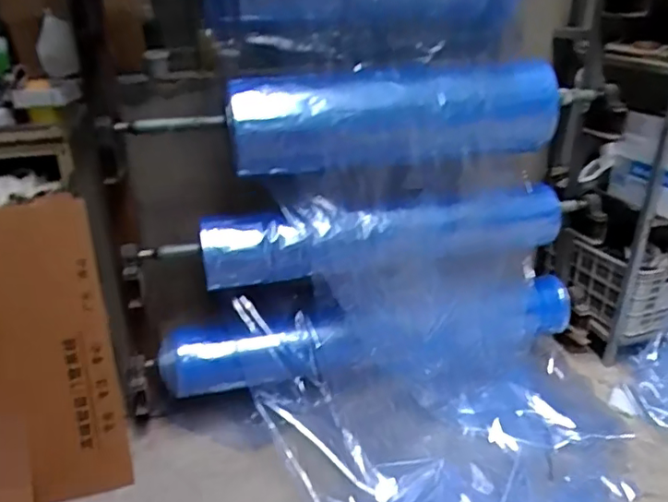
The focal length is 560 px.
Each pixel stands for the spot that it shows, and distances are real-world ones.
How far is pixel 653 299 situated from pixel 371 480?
1366mm

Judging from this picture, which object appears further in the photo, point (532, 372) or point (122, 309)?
point (532, 372)

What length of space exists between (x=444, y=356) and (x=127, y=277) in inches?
43.06

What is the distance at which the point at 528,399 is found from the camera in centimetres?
201.1

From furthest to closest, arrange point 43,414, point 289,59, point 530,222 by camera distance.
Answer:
point 530,222
point 289,59
point 43,414

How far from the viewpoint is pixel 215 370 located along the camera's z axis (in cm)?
188.1

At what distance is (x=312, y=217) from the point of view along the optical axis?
1802 mm

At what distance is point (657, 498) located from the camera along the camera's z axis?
1.676m

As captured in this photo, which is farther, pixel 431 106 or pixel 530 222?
pixel 530 222

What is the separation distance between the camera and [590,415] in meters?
2.074

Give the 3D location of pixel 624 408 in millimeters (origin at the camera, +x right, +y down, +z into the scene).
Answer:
(1043, 565, 2003)

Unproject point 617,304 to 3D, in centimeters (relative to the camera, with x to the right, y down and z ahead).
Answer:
(111.4, 20.8, 218.9)

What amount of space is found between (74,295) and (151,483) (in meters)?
0.607

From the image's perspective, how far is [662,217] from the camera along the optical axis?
2.006 m

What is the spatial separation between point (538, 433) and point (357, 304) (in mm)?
777

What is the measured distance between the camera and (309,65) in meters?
1.772

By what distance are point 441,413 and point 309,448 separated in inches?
19.73

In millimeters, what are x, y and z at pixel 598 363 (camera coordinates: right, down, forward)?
(1108, 470, 2338)

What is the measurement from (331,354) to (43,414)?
0.865 metres

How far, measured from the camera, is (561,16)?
219.5 cm

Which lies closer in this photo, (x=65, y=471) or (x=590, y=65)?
(x=65, y=471)

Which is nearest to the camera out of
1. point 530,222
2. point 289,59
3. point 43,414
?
point 43,414

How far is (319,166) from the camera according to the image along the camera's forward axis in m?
1.683
